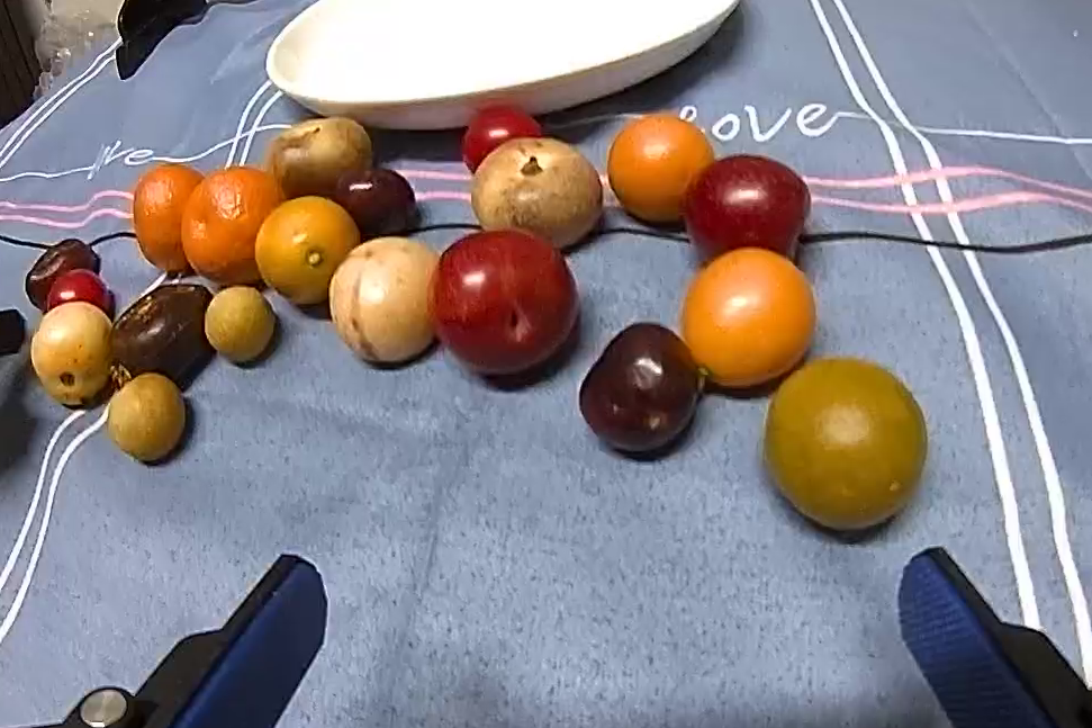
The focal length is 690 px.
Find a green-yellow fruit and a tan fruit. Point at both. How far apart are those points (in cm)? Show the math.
Green-yellow fruit: pixel (846, 441), depth ≈ 14.0 cm
Tan fruit: pixel (384, 284), depth ≈ 19.4 cm
Offset in the image plane ≈ 12.3 cm
Depth offset = 19.4 − 14.0 = 5.4 cm
Straight-line distance = √(offset in the image plane² + depth offset²) = √(12.3² + 5.4²) = 13.4 cm
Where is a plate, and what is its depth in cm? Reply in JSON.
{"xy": [546, 19], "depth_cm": 35.7}
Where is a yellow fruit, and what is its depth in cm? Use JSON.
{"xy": [301, 243], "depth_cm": 20.4}
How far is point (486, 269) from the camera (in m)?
0.180
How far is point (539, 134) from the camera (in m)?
0.254
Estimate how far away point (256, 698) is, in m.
0.078
